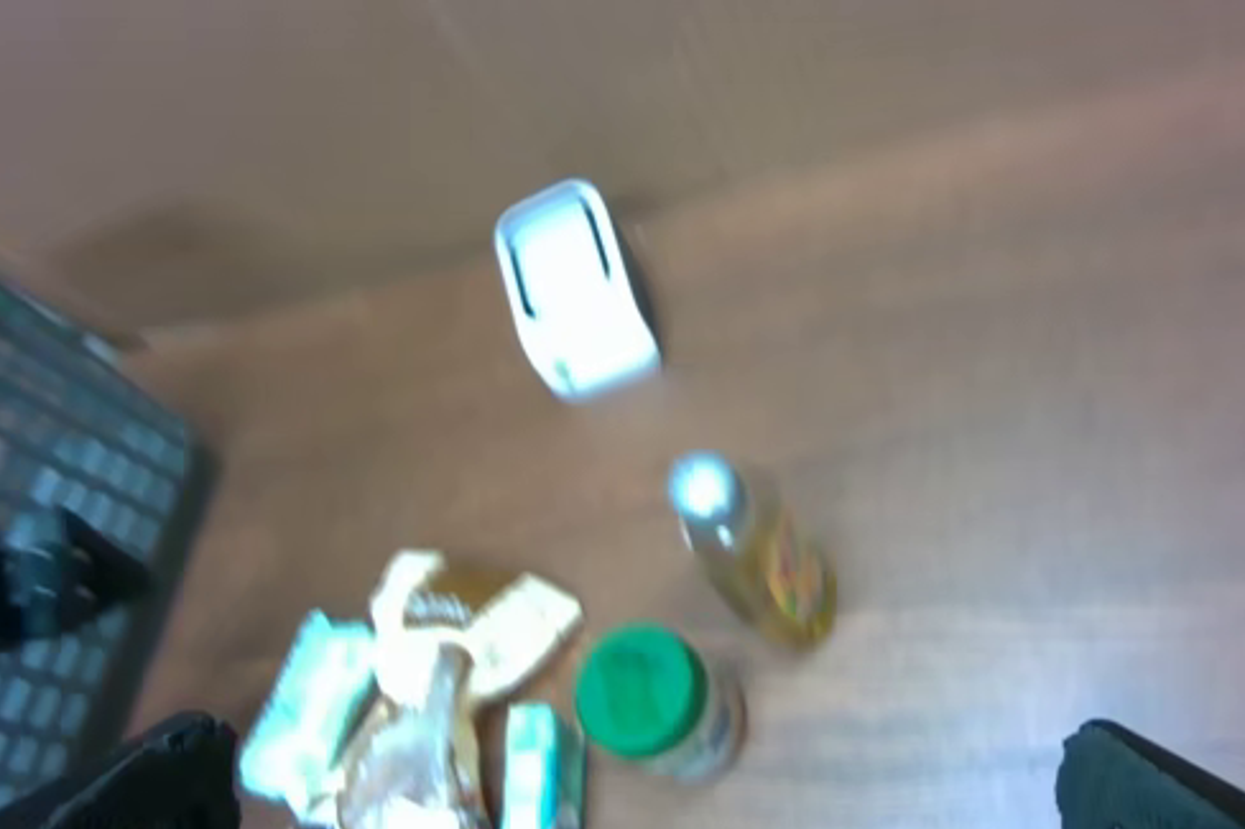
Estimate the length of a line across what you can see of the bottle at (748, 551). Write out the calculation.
Real span ≈ 4.9 cm
Edge pixels: (709, 579), (793, 520)
Span in pixels = √((793 − 709)² + (579 − 520)²) = 103 px
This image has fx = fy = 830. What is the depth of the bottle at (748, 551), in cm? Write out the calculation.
Depth = focal length × real span / span in pixels = 830 × 4.9 / 103 = 39.5 cm
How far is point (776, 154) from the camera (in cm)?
64.6
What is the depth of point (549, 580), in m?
0.564
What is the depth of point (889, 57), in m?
0.565
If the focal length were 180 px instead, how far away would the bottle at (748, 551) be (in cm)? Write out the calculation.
Depth = focal length × real span / span in pixels = 180 × 4.9 / 103 = 8.6 cm
